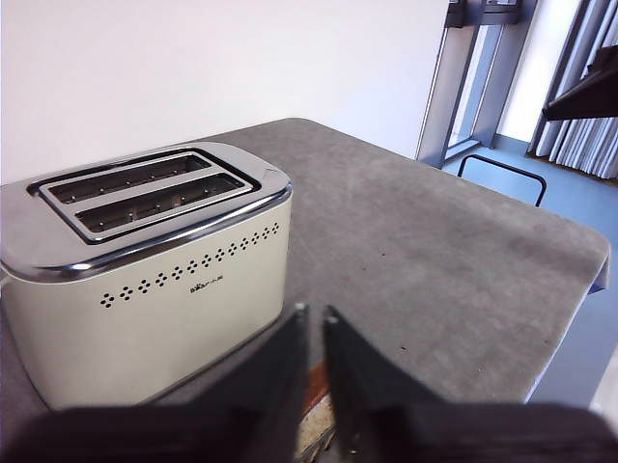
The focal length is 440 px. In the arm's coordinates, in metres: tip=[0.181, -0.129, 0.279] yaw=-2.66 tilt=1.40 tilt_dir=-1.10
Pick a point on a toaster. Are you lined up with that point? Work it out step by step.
Toaster: at (145, 258)
Where the gripper would land if lowered vertically: below the image
Gap right in the image ~ -0.116 m
Gap up in the image ~ 0.162 m
Image right, in the arm's axes = (cos(yaw), sin(yaw)) = (cos(-2.66), sin(-2.66)) = (-0.886, -0.463)
Image up, in the arm's axes = (-sin(yaw), cos(yaw)) = (0.463, -0.886)
Move = gap right * image right + gap up * image up = -0.116 * (-0.886, -0.463) + 0.162 * (0.463, -0.886) = (0.178, -0.090) m
New position = tip + move = (0.181, -0.129) + (0.178, -0.090) = (0.359, -0.219) m
Length of the move = sqrt(0.178**2 + (-0.090)**2) = 0.199 m
Lined up (within 0.02 m)? 0.199 >= 0.02, so no
